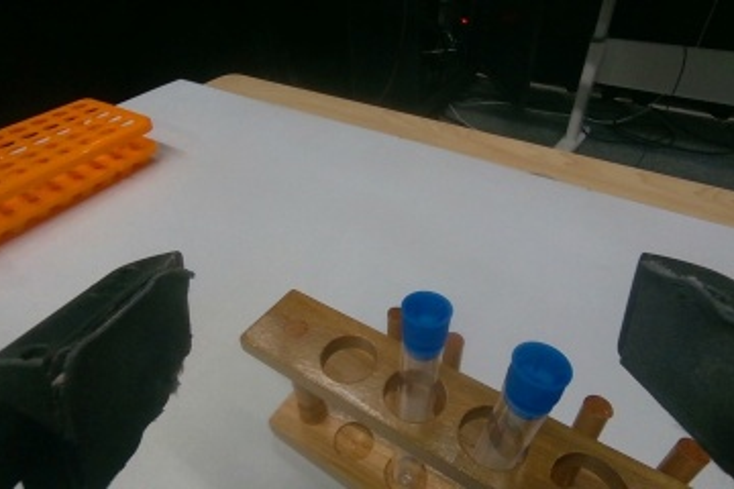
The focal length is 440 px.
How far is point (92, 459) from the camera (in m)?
0.06
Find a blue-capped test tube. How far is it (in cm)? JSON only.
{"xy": [541, 367], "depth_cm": 12.4}
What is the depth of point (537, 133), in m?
1.80
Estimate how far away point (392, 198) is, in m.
0.41
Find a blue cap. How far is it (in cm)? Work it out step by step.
Location: (427, 308)
Edge pixels: (427, 292), (427, 359)
Size in the image = 359 - 292 = 67 px
True size ≈ 2.2 cm
Distance from the camera = focal length × true size / size in the image = 440 × 2.2 / 67 = 14.4 cm
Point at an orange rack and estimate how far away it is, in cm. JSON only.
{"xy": [7, 178], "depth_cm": 38.0}
